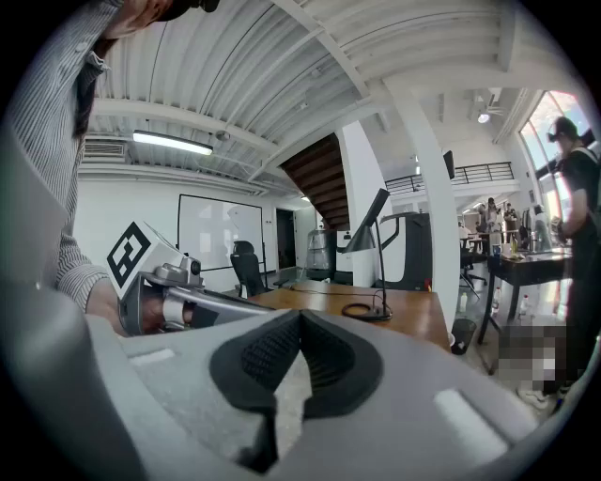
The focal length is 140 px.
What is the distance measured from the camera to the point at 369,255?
1873 millimetres

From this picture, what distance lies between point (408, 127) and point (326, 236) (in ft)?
7.423

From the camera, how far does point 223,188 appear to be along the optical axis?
3.141 m

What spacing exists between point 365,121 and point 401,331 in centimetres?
663.4

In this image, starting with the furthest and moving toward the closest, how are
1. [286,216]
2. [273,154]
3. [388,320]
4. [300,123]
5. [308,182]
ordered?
[286,216] > [308,182] > [273,154] > [300,123] > [388,320]

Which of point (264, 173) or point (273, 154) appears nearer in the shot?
point (273, 154)

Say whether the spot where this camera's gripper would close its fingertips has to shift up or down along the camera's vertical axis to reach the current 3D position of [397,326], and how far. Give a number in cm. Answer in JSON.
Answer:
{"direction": "down", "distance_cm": 28.2}

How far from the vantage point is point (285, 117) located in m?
1.690

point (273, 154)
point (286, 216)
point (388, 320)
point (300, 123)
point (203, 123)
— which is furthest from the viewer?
point (286, 216)

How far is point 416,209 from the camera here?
190.58 inches

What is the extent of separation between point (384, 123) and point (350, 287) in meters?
6.565

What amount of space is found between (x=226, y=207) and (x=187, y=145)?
1069 millimetres

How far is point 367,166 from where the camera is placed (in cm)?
225.4

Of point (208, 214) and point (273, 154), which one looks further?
point (273, 154)

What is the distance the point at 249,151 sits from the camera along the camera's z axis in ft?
7.795

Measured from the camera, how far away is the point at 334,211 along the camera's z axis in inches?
136.43

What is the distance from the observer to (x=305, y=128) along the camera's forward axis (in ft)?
5.833

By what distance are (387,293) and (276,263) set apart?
12.440 feet

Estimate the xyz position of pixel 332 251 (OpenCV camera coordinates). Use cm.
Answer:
(65.3, 26.7, 295.9)

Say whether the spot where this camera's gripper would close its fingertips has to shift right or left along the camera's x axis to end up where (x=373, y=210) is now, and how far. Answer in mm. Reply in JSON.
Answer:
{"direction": "right", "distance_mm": 292}

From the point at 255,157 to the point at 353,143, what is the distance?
1.876 m

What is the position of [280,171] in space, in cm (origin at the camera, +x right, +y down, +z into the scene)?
(-46.9, -145.3, 287.7)

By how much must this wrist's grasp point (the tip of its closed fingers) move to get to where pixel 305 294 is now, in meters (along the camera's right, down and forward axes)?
(0.031, 0.312, 0.785)

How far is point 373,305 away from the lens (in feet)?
1.983

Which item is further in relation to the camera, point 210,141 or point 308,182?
point 308,182

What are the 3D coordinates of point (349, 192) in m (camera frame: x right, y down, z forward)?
(0.572, -0.559, 1.610)

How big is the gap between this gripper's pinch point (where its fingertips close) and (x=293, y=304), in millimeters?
712
